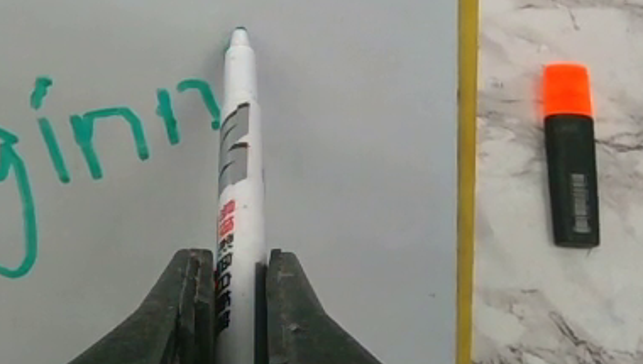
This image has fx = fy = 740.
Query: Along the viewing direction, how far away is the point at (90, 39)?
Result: 193 mm.
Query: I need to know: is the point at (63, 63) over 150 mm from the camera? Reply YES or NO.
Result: YES.
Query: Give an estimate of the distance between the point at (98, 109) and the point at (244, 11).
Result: 49 mm.
